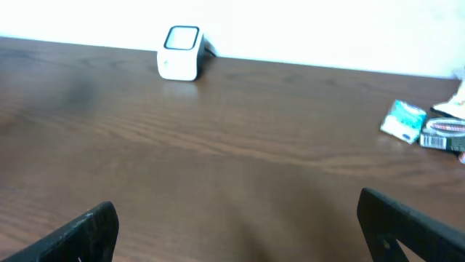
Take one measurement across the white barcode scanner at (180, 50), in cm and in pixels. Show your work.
Physical size ≈ 13.0 cm
Endpoints: (179, 79), (182, 25)
Size in the image = √((182 − 179)² + (79 − 25)²) = 54 px
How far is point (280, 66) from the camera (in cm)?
59.4
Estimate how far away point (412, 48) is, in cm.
53.1
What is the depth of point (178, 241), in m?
0.262
